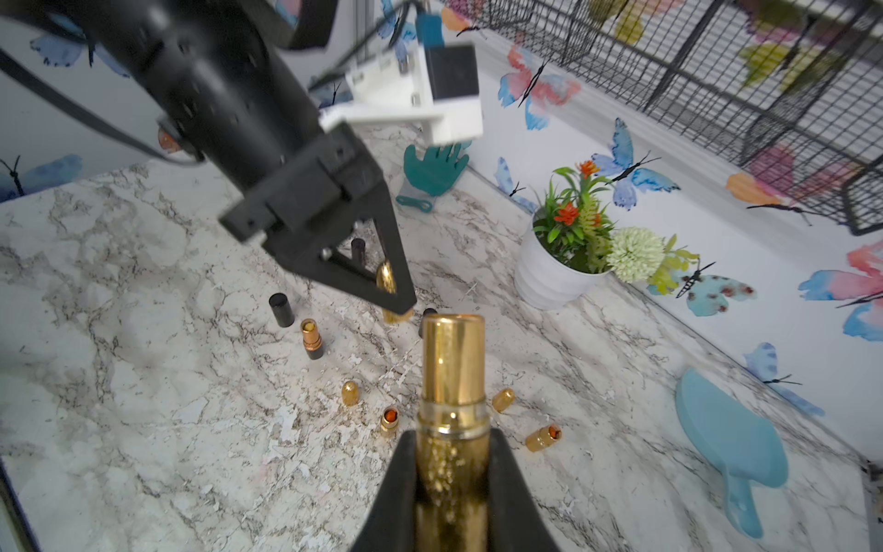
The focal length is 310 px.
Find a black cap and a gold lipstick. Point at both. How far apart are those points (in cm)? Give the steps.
Black cap: pixel (280, 305), depth ≈ 35.8 cm
Gold lipstick: pixel (452, 418), depth ≈ 7.6 cm
Difference across the image ≈ 19.1 cm
Depth difference = 35.8 - 7.6 = 28.2 cm
Total distance = √(difference across the image² + depth difference²) = √(19.1² + 28.2²) = 34.1 cm
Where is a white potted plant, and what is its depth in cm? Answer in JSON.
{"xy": [565, 274], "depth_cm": 39.9}
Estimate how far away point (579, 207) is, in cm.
40.1
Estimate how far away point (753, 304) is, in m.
0.49
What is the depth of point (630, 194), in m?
0.53
